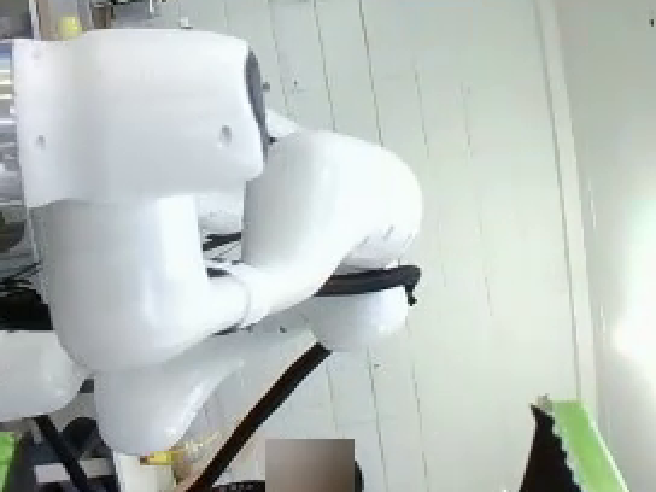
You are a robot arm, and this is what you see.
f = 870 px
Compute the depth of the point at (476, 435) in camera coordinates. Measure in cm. 389 cm
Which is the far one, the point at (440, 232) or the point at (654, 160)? the point at (440, 232)
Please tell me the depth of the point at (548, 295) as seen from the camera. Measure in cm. 384 cm
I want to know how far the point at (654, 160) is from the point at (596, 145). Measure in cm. 46 cm
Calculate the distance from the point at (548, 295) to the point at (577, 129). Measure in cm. 75 cm
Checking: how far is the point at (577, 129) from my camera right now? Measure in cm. 364 cm
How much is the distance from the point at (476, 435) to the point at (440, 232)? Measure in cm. 95 cm
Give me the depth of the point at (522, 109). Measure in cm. 373 cm
